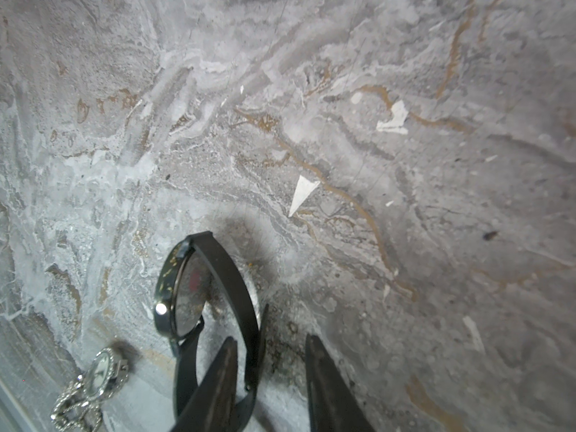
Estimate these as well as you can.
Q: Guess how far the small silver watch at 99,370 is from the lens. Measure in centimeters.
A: 14.2
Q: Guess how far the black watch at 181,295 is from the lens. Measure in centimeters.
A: 9.8
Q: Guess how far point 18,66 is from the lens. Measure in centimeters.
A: 19.4
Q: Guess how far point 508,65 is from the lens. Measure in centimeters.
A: 9.7
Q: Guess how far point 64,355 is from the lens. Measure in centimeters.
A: 16.2
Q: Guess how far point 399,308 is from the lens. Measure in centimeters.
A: 10.4
